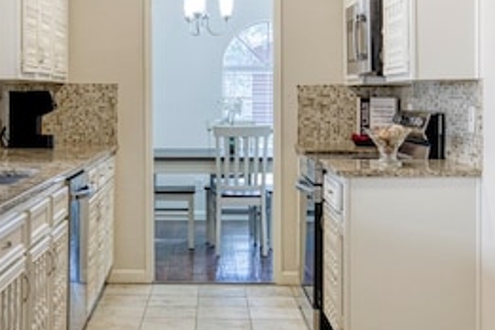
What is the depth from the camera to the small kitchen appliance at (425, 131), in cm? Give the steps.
Edge pixels: (419, 110), (419, 158)
Physical size across the line of sight ≈ 24.8 cm
Size in the image = 158 - 110 = 48 px
Focal length ≈ 750 px
Distance = focal length · physical size / size in the image = 750 · 24.8 / 48 = 387.5 cm
